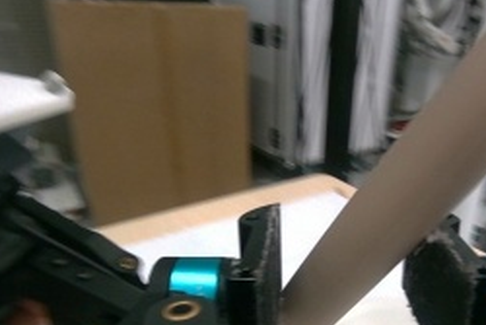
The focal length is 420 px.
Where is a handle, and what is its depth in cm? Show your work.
Location: (434, 166)
Edge pixels: (405, 133), (469, 190)
Size in the image = √((469 - 405)² + (190 - 133)²) = 86 px
Physical size ≈ 1.6 cm
Depth = focal length · physical size / size in the image = 420 · 1.6 / 86 = 7.8 cm
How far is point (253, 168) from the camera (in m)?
2.386
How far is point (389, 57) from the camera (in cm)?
225.6
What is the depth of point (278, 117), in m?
2.192
